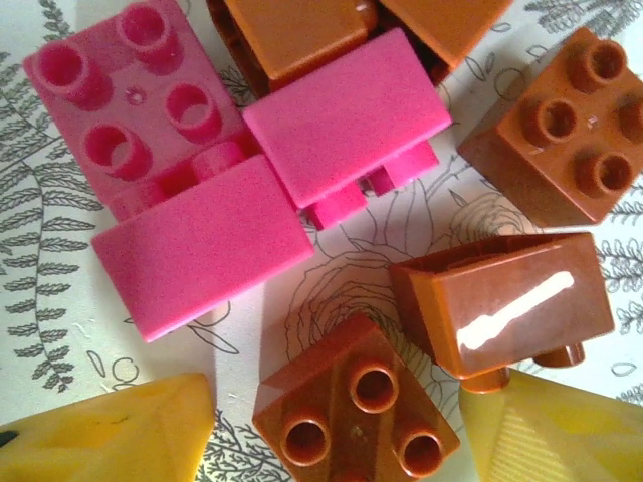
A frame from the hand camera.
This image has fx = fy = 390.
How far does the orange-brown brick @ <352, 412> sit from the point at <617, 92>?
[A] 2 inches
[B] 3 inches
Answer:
[B] 3 inches
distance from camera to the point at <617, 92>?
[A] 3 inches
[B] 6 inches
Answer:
[A] 3 inches
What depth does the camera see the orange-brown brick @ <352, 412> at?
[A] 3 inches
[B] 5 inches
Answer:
[A] 3 inches
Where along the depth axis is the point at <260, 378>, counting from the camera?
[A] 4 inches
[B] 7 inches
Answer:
[A] 4 inches
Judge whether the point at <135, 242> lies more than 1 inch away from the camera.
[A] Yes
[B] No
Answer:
[A] Yes
